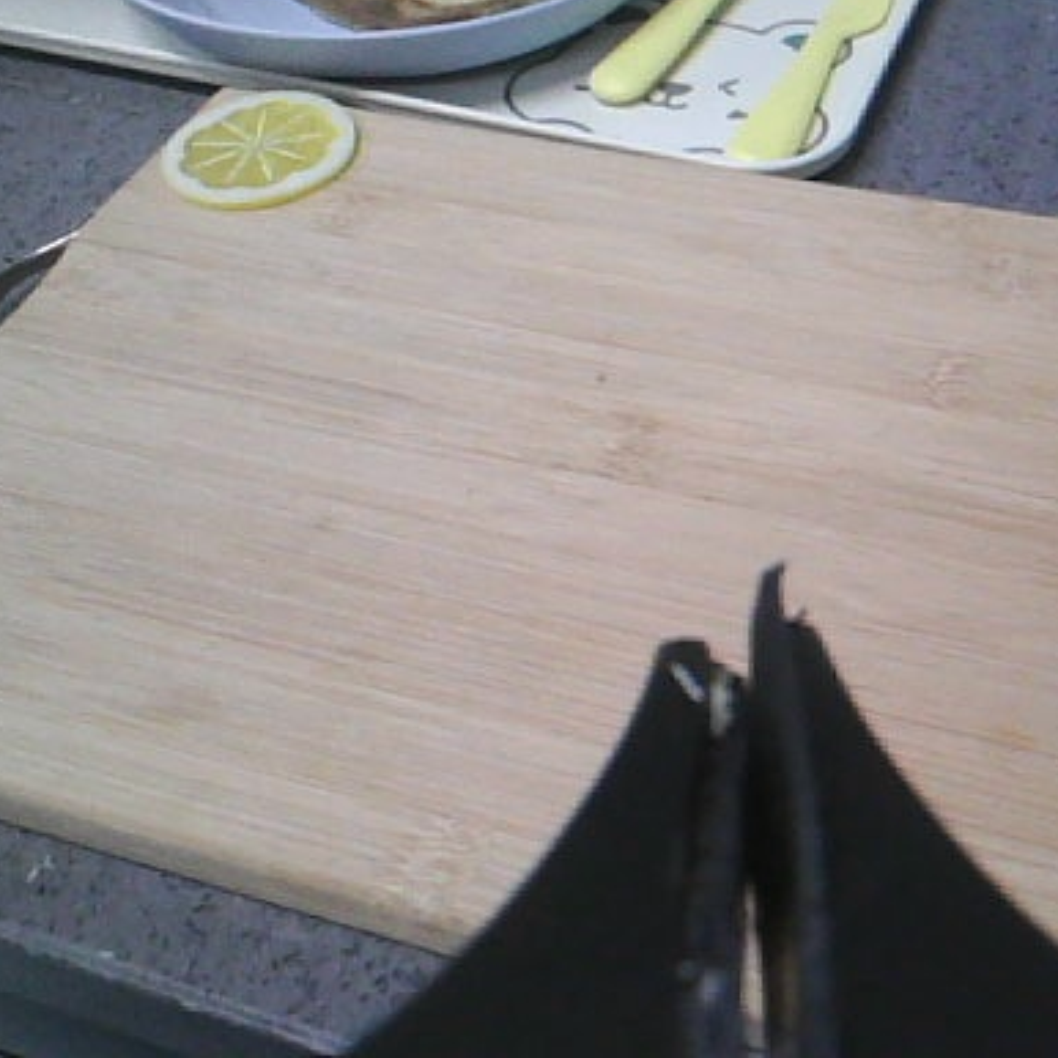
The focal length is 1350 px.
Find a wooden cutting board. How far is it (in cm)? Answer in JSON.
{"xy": [272, 571], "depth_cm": 31.0}
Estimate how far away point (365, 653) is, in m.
0.29
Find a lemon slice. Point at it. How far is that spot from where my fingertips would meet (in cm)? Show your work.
Where the fingertips would meet: pixel (752, 738), depth ≈ 11.7 cm
Lemon slice: pixel (261, 152), depth ≈ 42.3 cm
Ahead = object depth - fingertip depth = 42.3 - 11.7 = 30.6 cm
Right of the fingertips ≈ -14.5 cm
Down from the fingertips ≈ -9.9 cm
Distance = √(ahead² + right² + down²) = √(30.6² + (-14.5)² + (-9.9)²) = 35.3 cm
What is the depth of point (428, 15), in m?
0.46
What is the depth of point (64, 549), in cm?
31.6
